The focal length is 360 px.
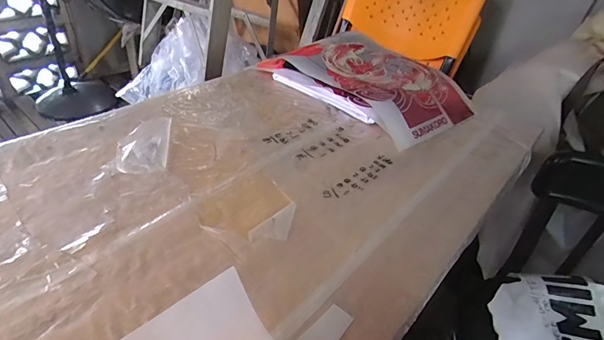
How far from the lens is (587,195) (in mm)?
746

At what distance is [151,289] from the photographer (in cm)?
36.9

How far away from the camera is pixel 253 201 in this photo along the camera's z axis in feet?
1.578

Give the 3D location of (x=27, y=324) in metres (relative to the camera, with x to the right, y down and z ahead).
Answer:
(-0.246, 0.138, 0.328)

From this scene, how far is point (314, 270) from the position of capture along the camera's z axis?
409 mm

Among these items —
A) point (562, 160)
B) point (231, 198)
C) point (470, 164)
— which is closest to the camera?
point (231, 198)

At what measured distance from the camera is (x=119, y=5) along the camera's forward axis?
78.37 inches

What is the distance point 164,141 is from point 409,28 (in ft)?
3.524

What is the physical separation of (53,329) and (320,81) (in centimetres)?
54.7

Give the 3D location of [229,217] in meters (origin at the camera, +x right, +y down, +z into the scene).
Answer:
(-0.090, 0.059, 0.455)

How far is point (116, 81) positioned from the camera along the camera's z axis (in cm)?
234.1

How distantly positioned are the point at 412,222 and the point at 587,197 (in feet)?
1.685

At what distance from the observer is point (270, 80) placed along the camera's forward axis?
774 mm

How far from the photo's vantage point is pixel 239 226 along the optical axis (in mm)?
444

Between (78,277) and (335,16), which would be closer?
(78,277)

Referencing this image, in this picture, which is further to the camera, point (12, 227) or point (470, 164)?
point (470, 164)

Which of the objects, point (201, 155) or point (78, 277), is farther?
point (201, 155)

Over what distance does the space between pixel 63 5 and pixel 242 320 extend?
2.269m

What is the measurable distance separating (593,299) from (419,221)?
555 mm

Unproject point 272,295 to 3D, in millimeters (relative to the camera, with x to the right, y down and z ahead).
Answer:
(-30, 130, 378)

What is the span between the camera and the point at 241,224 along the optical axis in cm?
44.6

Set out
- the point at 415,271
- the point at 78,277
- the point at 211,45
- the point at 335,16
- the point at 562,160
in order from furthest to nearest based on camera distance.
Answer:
1. the point at 335,16
2. the point at 211,45
3. the point at 562,160
4. the point at 415,271
5. the point at 78,277

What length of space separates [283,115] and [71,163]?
0.337m
